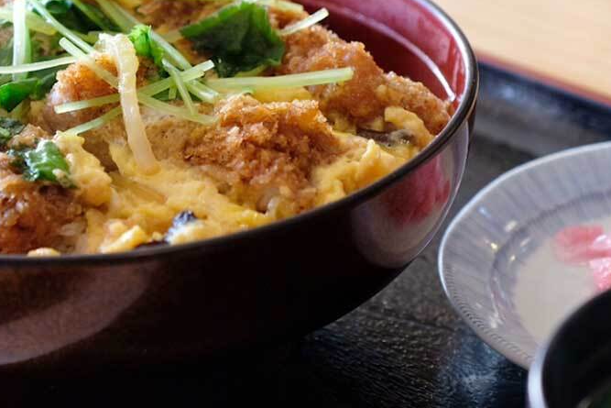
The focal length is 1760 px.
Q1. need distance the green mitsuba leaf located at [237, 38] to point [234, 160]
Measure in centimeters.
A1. 4.5 cm

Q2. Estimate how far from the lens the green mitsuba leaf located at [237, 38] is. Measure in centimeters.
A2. 36.6 cm

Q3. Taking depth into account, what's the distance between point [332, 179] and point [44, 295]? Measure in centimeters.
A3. 6.0 cm

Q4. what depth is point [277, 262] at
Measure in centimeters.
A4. 30.8 cm

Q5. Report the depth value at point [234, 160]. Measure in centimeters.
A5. 32.8 cm

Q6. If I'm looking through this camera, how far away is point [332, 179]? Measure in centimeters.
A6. 32.8 cm

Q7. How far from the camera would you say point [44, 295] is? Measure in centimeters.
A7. 30.1 cm

